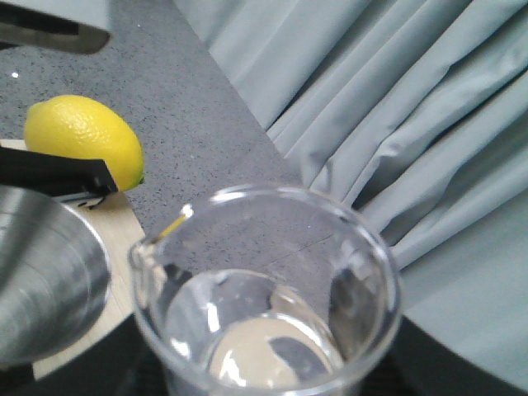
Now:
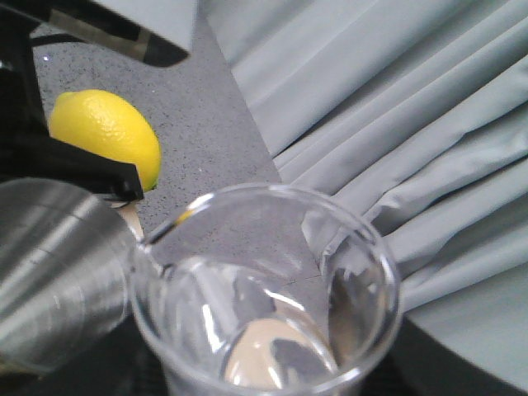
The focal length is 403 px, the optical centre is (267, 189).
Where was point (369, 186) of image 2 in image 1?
[365, 139]
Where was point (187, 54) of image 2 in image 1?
[107, 37]
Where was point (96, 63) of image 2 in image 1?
[67, 70]
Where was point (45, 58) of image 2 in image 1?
[14, 74]
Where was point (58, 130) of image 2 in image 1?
[32, 142]
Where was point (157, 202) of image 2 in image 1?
[152, 195]
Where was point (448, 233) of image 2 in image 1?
[450, 170]
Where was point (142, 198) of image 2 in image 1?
[118, 192]
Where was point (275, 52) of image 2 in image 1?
[248, 22]
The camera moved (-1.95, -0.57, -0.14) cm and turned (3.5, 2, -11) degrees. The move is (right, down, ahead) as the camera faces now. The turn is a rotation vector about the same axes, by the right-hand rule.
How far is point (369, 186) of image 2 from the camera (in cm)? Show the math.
Match in image 1: (365, 139)
Lens distortion: small
Corrected for the turn = (365, 139) rotated by (-3.5, -2, 11) degrees = (355, 182)
Shift in x = 355 - 369 = -14 px
Pixels from centre = 355 - 267 = 88 px
Depth = (focal length * move right - pixels from centre * move ahead) / shift = (403 * (-1.95) - 88 * (-0.14)) / (-14) = (-785.85 - (-12.32)) / (-14) = -773.53 / (-14) = 55.3 cm
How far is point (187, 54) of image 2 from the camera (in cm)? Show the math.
Match in image 1: (107, 37)
Lens distortion: small
Corrected for the turn = (107, 37) rotated by (-3.5, -2, 11) degrees = (124, 34)
Shift in x = 124 - 187 = -63 px
Pixels from centre = 124 - 267 = -143 px
Depth = (focal length * move right - pixels from centre * move ahead) / shift = (403 * (-1.95) - (-143) * (-0.14)) / (-63) = (-785.85 - 20.02) / (-63) = -805.87 / (-63) = 12.8 cm
